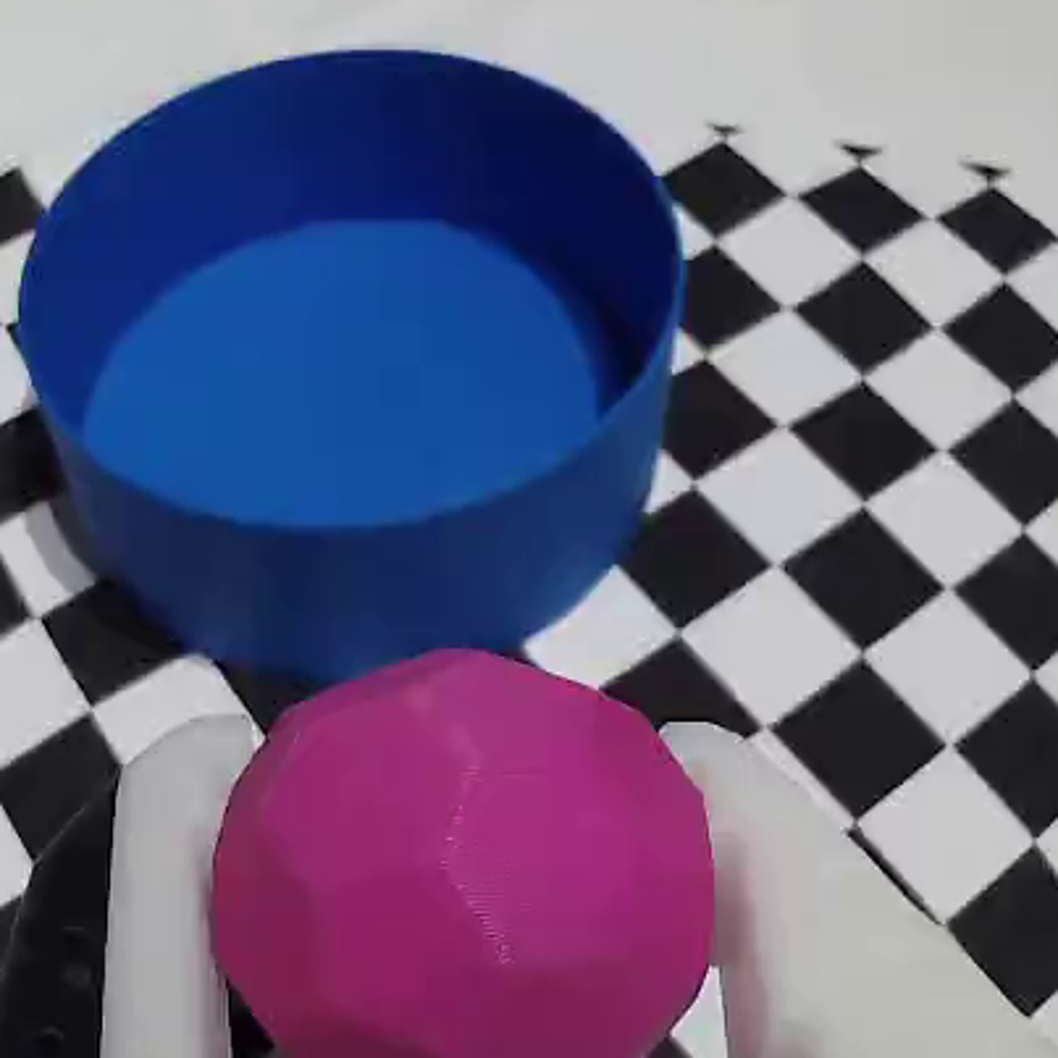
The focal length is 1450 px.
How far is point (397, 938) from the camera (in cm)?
8.2
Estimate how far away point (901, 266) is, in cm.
26.2
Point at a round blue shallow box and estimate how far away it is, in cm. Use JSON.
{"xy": [347, 324], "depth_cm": 25.2}
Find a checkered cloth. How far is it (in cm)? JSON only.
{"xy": [941, 560], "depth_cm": 22.5}
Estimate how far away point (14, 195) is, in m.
0.270
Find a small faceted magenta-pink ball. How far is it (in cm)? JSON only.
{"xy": [463, 888], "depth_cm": 8.2}
